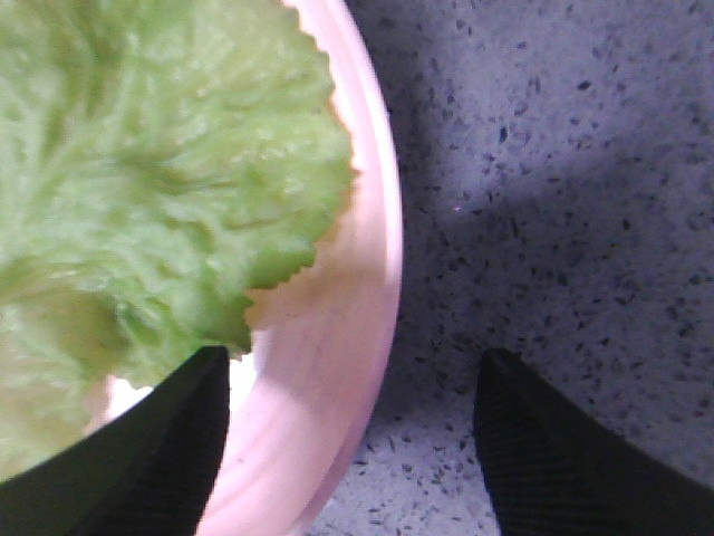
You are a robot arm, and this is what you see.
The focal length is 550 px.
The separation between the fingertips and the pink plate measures 1.6 cm.
